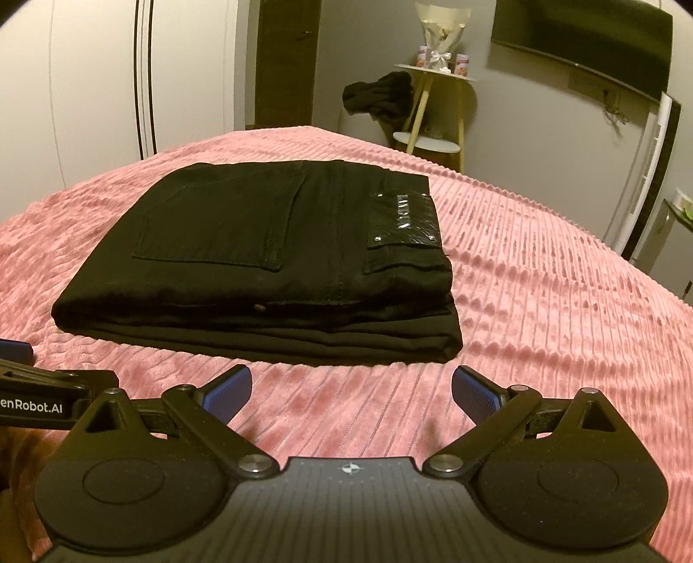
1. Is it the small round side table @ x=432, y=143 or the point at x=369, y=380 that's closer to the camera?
The point at x=369, y=380
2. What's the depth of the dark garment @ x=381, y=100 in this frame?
154.5 cm
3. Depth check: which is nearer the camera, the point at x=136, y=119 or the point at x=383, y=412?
The point at x=383, y=412
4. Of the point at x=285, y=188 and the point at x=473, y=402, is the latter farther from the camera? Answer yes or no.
No
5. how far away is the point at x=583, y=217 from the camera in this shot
135.7 cm
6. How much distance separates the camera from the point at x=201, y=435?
6.4 cm
